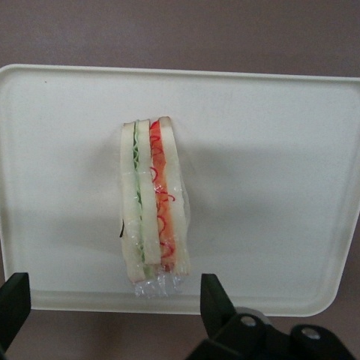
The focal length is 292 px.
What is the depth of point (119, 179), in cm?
30.0
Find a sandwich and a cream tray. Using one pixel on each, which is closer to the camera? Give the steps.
Sandwich: pixel (152, 204), depth ≈ 23.4 cm
Cream tray: pixel (47, 150), depth ≈ 29.1 cm
Comparison: 23.4 < 29.1
Closer to the camera: sandwich
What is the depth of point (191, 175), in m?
0.298
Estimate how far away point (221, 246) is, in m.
0.322
